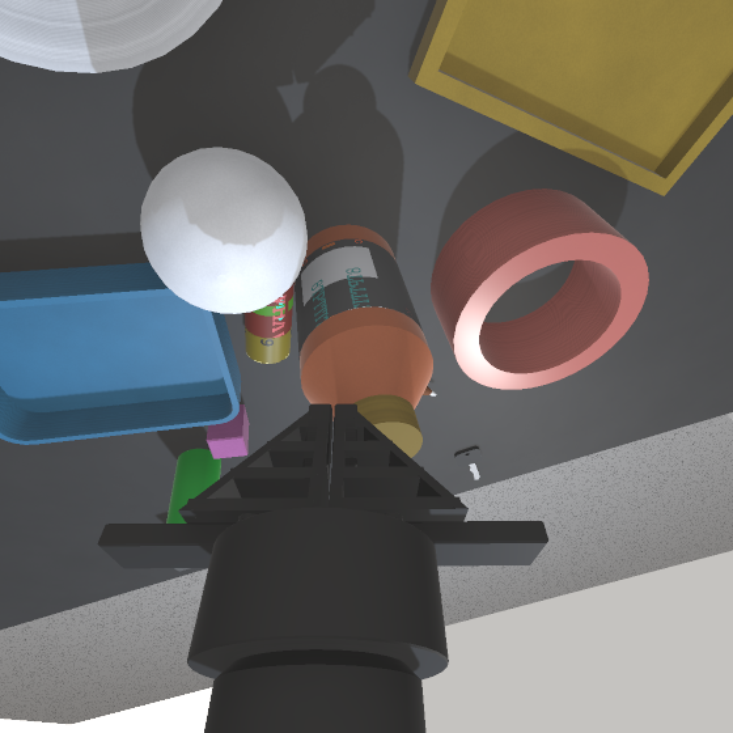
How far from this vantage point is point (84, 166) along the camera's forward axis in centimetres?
19.0

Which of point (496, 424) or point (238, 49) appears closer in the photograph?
point (238, 49)

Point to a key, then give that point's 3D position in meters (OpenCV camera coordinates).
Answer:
(469, 460), at (0.095, 0.086, 0.404)

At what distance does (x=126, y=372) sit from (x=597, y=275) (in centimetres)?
28.4

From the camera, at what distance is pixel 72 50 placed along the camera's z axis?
5.86 inches

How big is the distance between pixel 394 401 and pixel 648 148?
189mm

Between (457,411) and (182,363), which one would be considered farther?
(457,411)

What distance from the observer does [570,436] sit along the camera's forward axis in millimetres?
408

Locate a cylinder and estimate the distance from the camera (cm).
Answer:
[191, 479], 31.6 cm

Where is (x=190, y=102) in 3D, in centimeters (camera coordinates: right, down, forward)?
(-7.2, -10.8, 17.9)

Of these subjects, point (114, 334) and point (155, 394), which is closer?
point (114, 334)

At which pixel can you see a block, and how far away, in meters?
(229,436), 0.288 meters

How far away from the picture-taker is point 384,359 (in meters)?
0.167

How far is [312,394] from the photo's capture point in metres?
0.182

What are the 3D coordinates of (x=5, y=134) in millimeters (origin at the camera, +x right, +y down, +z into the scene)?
(-146, -94, 177)

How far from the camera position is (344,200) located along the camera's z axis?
0.715 ft

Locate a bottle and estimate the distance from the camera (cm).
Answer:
[361, 333], 16.8 cm

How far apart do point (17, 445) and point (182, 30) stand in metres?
0.292

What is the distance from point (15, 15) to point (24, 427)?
0.222 metres

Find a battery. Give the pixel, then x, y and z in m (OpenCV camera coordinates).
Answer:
(270, 330), at (-0.052, -0.019, 0.235)

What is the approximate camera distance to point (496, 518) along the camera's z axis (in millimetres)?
2566

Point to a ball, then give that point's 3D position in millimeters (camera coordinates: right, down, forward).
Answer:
(224, 231), at (-50, -48, 155)

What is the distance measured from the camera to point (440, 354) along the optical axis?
305 millimetres
